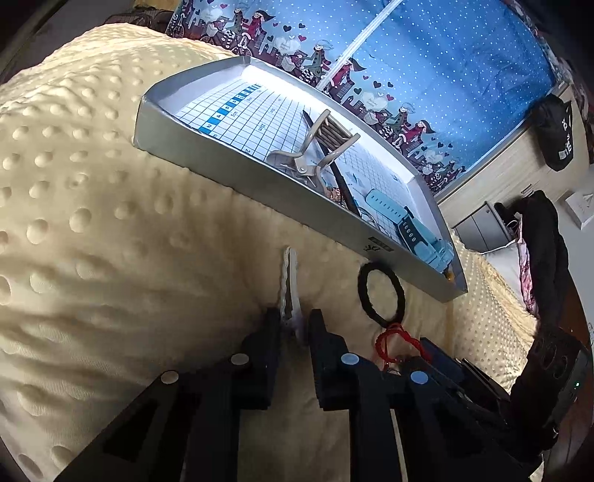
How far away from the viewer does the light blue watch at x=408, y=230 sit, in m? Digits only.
0.22
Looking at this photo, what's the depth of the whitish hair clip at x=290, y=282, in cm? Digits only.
12
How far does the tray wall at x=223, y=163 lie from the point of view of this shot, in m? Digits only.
0.11
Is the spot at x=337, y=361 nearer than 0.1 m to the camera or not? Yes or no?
Yes
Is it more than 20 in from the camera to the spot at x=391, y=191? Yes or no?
No
